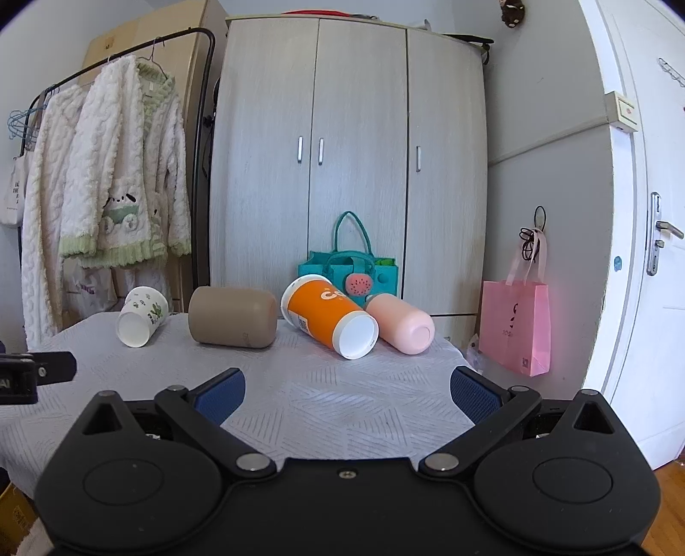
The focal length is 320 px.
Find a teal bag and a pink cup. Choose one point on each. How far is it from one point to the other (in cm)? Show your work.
Teal bag: pixel (349, 274), depth ≈ 92.0 cm
Pink cup: pixel (401, 323), depth ≈ 39.3 cm
Gap across the image ≈ 11.6 cm
Depth gap = 92.0 - 39.3 = 52.7 cm
Total distance = √(gap across the image² + depth gap²) = √(11.6² + 52.7²) = 54.0 cm
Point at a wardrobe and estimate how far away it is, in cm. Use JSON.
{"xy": [351, 171], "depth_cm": 105.2}
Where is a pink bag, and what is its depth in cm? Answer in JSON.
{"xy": [514, 327], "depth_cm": 86.3}
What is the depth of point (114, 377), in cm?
27.5
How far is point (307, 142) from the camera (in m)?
1.01
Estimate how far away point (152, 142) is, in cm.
76.5
